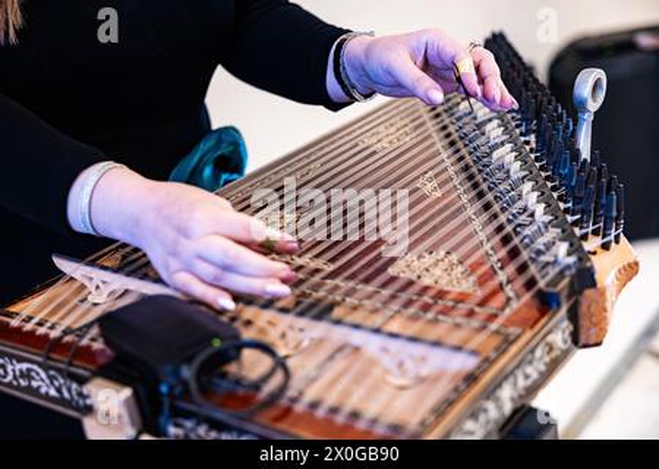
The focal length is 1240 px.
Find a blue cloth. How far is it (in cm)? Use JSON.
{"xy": [214, 160], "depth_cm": 128.9}
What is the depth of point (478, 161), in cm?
120.6
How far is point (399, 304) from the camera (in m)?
0.950
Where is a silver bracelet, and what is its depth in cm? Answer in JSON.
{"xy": [90, 192], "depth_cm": 98.0}
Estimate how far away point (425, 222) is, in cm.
110.3
